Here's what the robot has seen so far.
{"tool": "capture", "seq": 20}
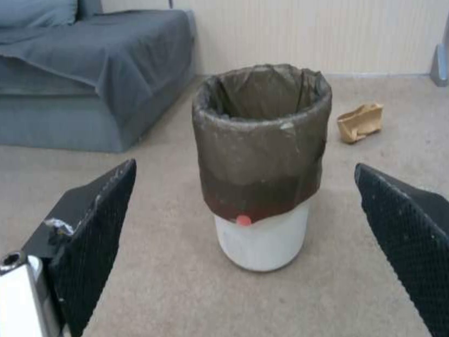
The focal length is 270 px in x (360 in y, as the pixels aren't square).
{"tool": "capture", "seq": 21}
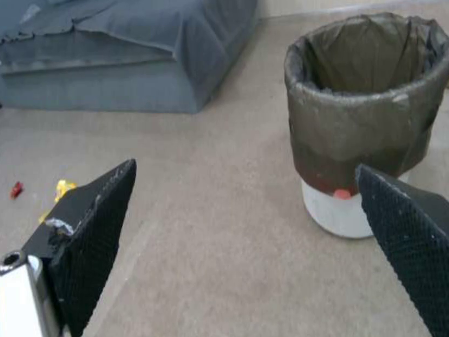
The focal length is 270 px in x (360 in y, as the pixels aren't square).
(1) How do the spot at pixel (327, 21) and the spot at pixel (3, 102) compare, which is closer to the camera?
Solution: the spot at pixel (327, 21)
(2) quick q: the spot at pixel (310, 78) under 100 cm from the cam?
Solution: yes
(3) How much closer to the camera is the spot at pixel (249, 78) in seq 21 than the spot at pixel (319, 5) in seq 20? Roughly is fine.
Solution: 23 cm
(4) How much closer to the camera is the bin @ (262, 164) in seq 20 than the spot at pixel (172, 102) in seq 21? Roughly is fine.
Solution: 61 cm
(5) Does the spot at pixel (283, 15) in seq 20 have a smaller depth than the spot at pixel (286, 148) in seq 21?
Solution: no
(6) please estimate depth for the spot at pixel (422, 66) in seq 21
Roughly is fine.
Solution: ~46 cm
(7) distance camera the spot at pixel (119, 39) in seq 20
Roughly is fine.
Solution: ~87 cm
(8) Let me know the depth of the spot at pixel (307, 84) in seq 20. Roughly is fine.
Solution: ~55 cm
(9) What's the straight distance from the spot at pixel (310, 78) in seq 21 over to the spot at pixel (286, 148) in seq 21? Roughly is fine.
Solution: ~24 cm
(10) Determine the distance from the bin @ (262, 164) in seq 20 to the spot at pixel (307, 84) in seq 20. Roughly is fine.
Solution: ~21 cm
